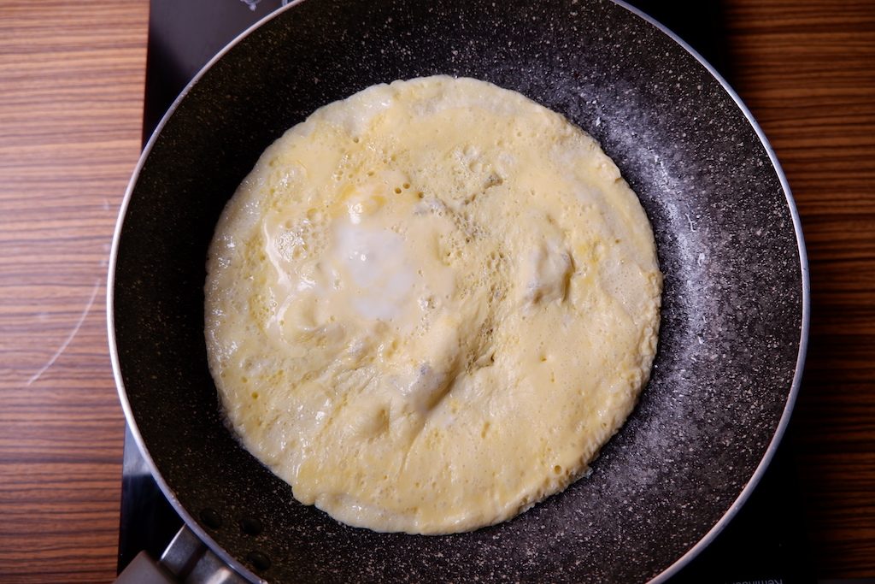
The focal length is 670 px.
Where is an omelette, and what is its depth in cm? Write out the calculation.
Position in the image: (432, 306)
Endpoints: (261, 461), (600, 149)
Size in the image = sqrt((600 - 261)^2 + (461 - 149)^2) = 461 px
Actual size ≈ 18.0 cm
Depth = focal length * actual size / size in the image = 670 * 18.0 / 461 = 26.2 cm
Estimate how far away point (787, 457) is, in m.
0.257
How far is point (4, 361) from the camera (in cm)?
27.4
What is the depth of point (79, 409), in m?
0.270
